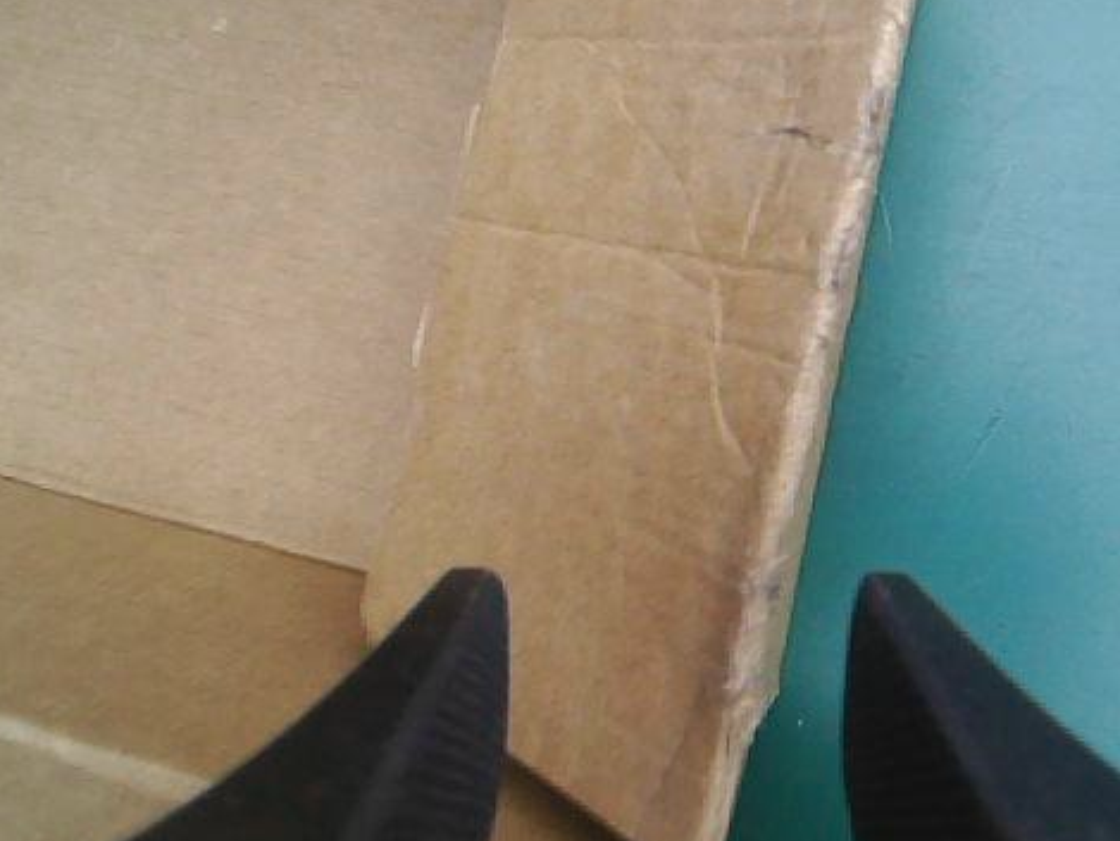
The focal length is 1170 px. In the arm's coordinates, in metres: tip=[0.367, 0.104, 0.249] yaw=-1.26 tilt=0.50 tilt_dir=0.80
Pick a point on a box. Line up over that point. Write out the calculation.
Box: pixel (392, 194)
Going straight down, the gripper lands at: (761, 589)
Error right in the picture ≈ -0.116 m
Error up in the picture ≈ 0.083 m
Picture right, in the arm's axes = (cos(yaw), sin(yaw)) = (cos(-1.26), sin(-1.26)) = (0.306, -0.952)
Picture up, in the arm's axes = (-sin(yaw), cos(yaw)) = (0.952, 0.306)
Move = error right * picture right + error up * picture up = -0.116 * (0.306, -0.952) + 0.083 * (0.952, 0.306) = (0.044, 0.136) m
Goal = tip + move = (0.367, 0.104) + (0.044, 0.136) = (0.411, 0.240) m
Length of the move = sqrt(0.044^2 + 0.136^2) = 0.143 m
Lined up already (within 0.02 m)? 0.143 >= 0.02, so no
